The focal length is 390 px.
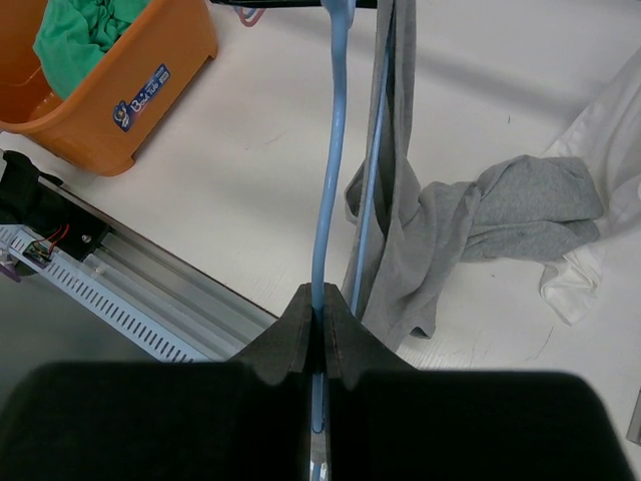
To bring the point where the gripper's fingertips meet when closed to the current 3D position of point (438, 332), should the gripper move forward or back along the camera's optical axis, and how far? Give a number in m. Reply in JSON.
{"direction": "forward", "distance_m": 0.344}

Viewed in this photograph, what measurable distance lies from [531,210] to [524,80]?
242 millimetres

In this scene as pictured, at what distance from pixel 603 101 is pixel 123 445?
0.609 m

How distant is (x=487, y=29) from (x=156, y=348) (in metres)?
0.716

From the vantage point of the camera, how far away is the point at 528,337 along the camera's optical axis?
476 mm

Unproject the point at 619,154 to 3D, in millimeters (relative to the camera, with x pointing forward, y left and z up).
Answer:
(466, -359, 109)

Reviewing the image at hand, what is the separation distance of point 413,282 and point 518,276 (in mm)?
142

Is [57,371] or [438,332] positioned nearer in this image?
[57,371]

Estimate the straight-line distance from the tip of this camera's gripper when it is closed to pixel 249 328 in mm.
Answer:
399

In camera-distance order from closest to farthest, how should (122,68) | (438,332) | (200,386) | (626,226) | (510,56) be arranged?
(200,386)
(626,226)
(438,332)
(122,68)
(510,56)

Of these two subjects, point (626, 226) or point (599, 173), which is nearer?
point (626, 226)

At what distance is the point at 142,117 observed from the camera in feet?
2.003

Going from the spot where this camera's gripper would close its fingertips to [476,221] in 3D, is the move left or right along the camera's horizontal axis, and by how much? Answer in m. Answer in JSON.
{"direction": "right", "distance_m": 0.202}

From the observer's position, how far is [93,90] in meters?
0.509

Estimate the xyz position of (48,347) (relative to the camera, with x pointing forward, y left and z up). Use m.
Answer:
(0.561, 0.396, -0.148)

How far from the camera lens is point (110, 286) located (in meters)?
0.578

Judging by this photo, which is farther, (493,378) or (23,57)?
(23,57)

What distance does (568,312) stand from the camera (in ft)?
1.559

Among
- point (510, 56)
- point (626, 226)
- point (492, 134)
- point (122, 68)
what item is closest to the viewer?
point (626, 226)

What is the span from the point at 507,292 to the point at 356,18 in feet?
1.746

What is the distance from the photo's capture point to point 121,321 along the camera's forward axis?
556 mm

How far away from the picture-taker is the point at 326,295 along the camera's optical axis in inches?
4.96

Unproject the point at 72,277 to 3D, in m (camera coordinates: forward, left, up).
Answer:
(0.593, 0.381, -0.048)

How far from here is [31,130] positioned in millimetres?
489

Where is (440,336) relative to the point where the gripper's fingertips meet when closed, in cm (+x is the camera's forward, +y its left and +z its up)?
(34.1, -15.1, -9.7)

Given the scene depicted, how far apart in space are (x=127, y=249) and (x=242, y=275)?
7.63 inches

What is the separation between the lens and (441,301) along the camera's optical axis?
0.506 meters
